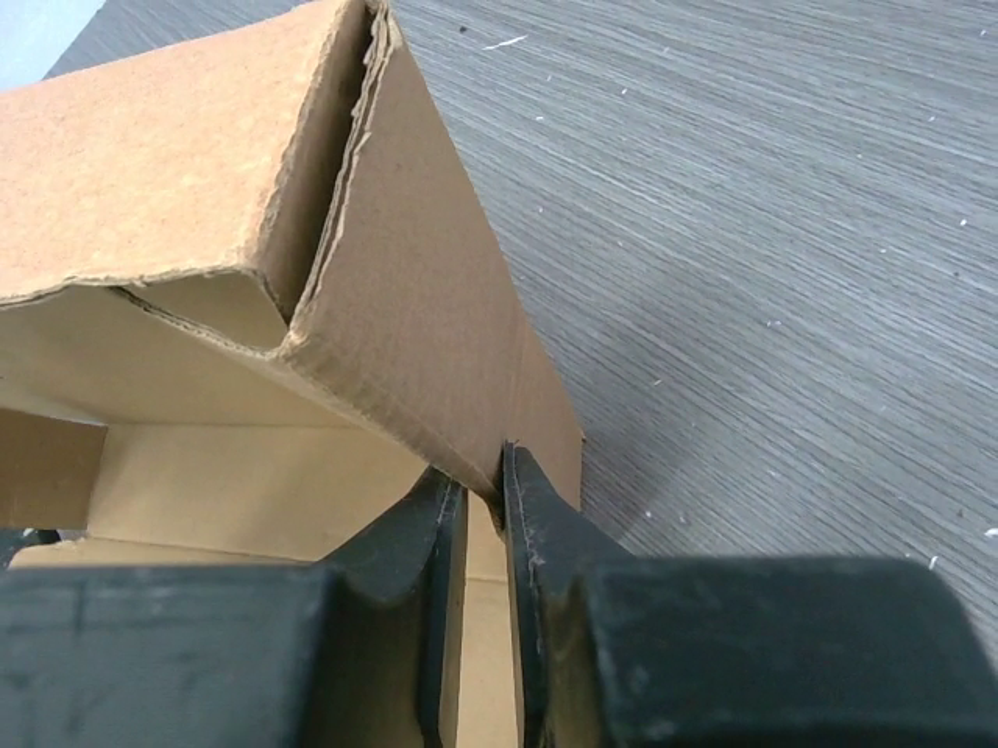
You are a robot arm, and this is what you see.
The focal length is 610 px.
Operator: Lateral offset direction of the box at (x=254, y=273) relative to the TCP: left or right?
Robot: The answer is left.
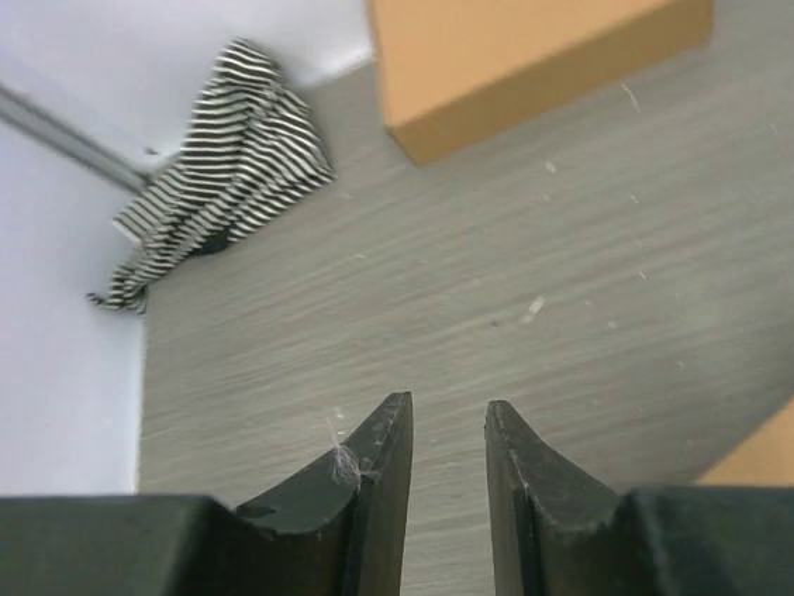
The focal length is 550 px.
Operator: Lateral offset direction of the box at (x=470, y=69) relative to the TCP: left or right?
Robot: The answer is right.
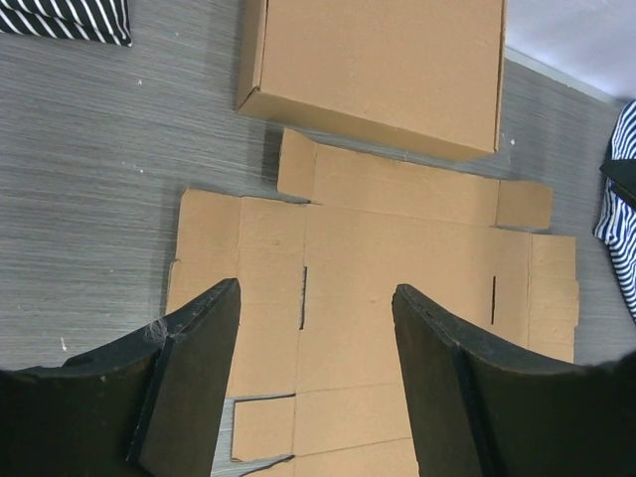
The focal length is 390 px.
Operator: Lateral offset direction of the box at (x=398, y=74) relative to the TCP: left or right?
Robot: The answer is right.
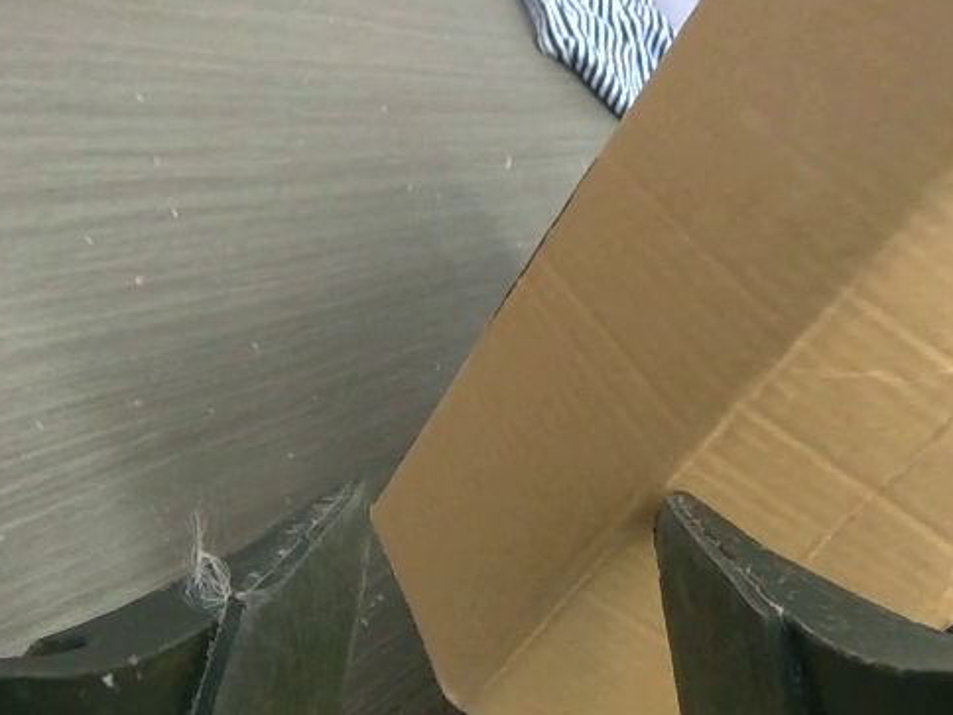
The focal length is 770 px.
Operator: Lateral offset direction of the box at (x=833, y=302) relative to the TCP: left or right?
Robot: The answer is right.
